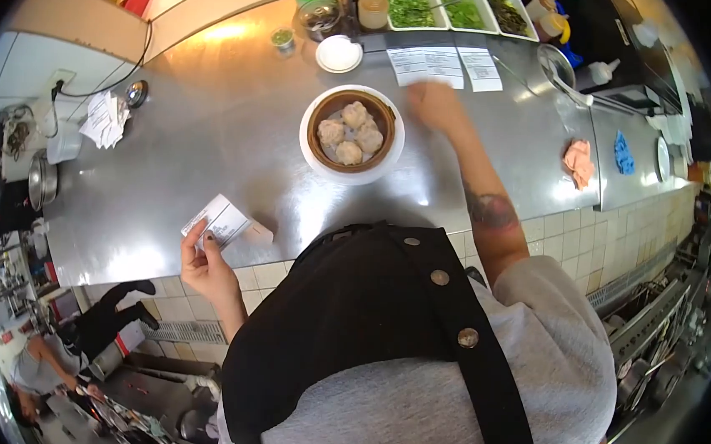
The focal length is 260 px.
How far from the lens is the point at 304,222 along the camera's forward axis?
50.7 cm

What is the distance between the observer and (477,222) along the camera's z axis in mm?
346

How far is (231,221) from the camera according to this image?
327 mm

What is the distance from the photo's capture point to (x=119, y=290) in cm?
122.1

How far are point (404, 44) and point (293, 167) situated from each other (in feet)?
1.136

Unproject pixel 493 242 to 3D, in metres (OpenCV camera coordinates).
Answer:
(0.195, 0.027, 0.326)

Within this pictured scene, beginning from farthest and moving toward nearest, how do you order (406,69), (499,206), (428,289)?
1. (406,69)
2. (499,206)
3. (428,289)

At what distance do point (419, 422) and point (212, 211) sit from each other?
0.333 meters

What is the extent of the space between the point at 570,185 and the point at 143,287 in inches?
94.27

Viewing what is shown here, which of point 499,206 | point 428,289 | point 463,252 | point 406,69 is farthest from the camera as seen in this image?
point 463,252

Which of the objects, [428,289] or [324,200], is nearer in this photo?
[428,289]

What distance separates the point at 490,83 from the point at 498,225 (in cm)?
33.6

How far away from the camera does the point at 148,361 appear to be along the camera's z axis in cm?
152.6

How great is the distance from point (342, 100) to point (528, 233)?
142.5 cm

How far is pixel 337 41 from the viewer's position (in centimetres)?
40.6

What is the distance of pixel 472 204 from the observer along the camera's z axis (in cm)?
34.5

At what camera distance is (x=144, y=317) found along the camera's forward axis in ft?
4.772

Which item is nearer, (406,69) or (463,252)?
(406,69)

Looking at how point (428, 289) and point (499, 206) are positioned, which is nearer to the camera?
point (428, 289)

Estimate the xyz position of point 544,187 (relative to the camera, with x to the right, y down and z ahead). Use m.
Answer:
(0.435, -0.084, 0.473)

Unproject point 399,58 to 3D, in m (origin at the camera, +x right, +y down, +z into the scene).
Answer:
(0.092, -0.331, 0.439)

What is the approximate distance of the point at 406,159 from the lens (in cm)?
56.0

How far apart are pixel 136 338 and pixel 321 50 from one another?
95.27 inches
